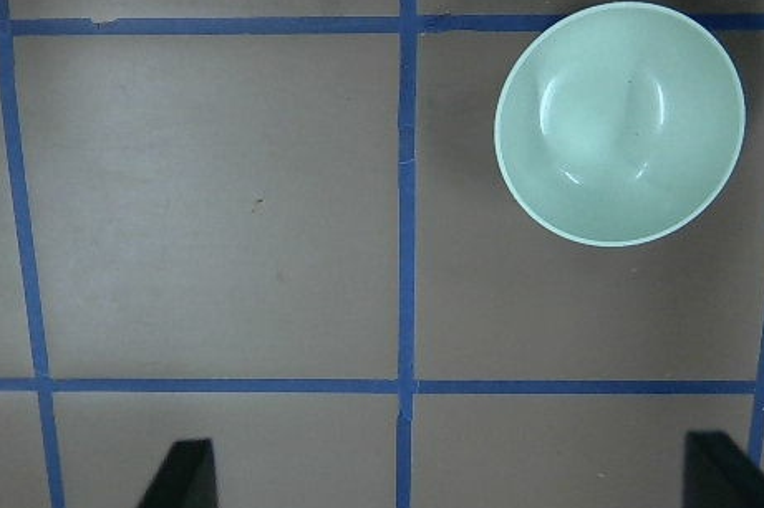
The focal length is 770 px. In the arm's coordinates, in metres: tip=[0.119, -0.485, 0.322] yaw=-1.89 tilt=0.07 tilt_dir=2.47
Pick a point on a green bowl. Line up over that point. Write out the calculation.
Green bowl: at (622, 108)
Where the gripper would land: (419, 177)
Offset right in the image ≈ 0.123 m
Offset up in the image ≈ 0.041 m
Image right, in the arm's axes = (cos(yaw), sin(yaw)) = (cos(-1.89), sin(-1.89)) = (-0.314, -0.949)
Image up, in the arm's axes = (-sin(yaw), cos(yaw)) = (0.949, -0.314)
Move = offset right · image right + offset up · image up = 0.123 · (-0.314, -0.949) + 0.041 · (0.949, -0.314) = (0.000, -0.130) m
Target = tip + move = (0.119, -0.485) + (0.000, -0.130) = (0.119, -0.615) m
Distance to move = √(0.000² + (-0.130)²) = 0.130 m
Already lined up (within 0.02 m)? 0.130 ≥ 0.02, so no
